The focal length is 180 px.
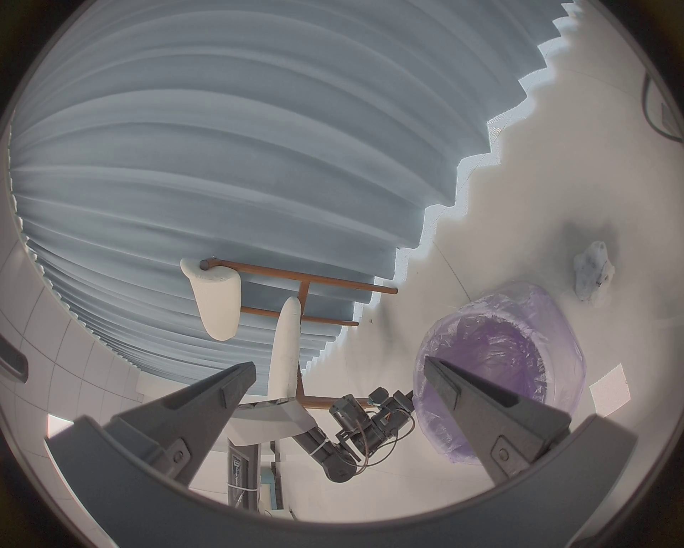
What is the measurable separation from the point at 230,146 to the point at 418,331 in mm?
812

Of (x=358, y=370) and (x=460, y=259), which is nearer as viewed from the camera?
(x=460, y=259)

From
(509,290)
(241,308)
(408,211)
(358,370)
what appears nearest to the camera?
(509,290)

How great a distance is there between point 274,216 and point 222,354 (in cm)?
135.4

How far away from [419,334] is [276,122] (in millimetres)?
746

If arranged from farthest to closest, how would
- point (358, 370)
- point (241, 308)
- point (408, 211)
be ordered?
point (358, 370), point (241, 308), point (408, 211)

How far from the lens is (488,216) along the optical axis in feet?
1.428

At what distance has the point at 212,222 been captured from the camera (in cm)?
50.5

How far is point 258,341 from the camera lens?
1097 millimetres

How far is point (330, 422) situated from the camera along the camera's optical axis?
102.9 cm

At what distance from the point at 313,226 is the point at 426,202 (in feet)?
1.354

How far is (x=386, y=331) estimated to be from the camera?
77.2cm

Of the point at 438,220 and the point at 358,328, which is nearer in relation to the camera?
the point at 438,220

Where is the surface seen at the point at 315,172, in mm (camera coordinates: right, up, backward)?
(-75, 282, -480)

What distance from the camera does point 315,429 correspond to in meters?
0.261

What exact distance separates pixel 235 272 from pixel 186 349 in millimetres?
1354

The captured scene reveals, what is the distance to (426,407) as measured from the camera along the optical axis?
25.4 cm

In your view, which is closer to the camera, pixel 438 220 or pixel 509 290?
pixel 509 290

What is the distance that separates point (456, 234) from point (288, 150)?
0.570m

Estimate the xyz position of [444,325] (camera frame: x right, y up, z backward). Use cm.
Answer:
(16.2, -8.2, -26.4)

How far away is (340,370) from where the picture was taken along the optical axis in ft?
3.489

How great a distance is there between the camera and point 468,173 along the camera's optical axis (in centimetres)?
51.0

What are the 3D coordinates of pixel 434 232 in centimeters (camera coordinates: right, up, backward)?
(34.5, 14.9, -63.3)
